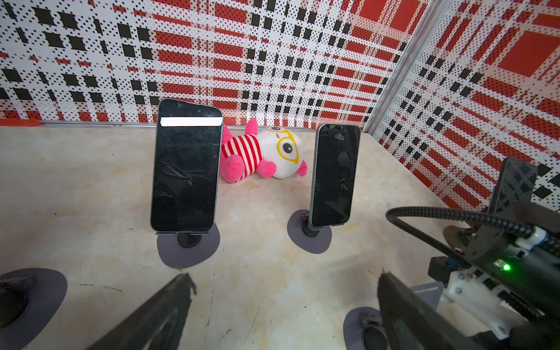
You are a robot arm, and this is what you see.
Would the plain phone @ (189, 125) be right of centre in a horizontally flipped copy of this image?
yes

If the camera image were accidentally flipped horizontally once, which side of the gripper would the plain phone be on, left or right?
right

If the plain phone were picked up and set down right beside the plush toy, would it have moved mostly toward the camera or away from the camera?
away from the camera

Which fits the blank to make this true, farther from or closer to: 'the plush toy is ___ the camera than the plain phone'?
farther from

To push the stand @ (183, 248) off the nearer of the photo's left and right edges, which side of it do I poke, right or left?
right

